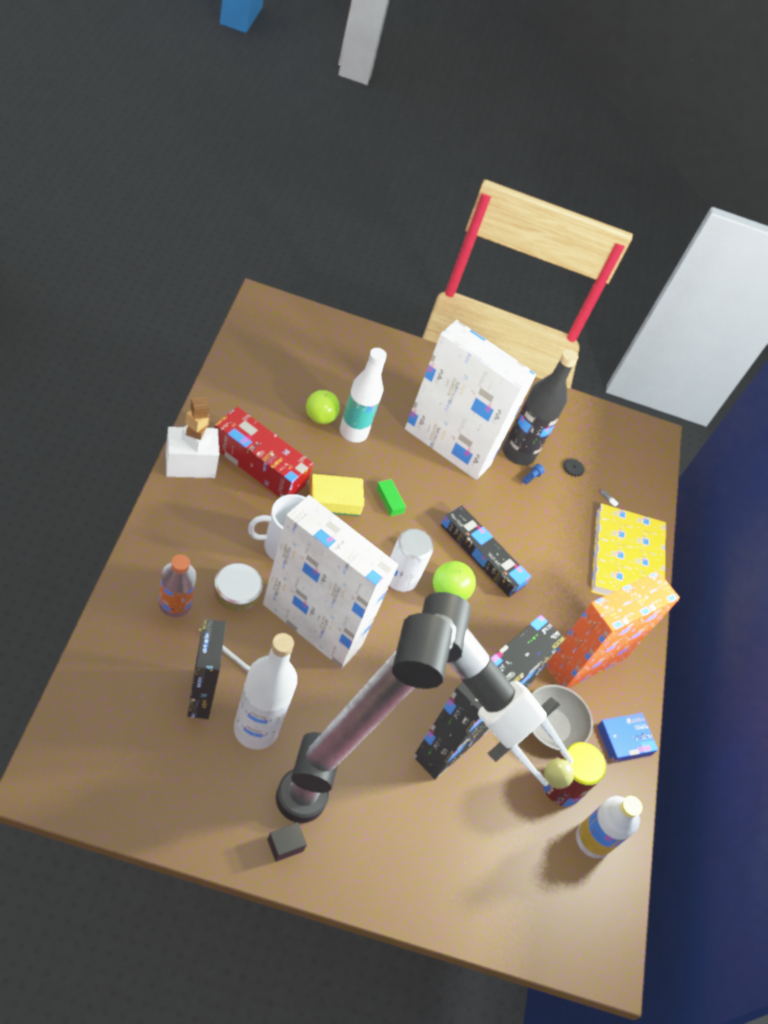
range the box at (327, 581) to the bottle at (363, 399): 1.6 feet
the bowl at (565, 718) distance to camera: 6.2 feet
estimated depth of the box at (327, 581): 5.7 feet
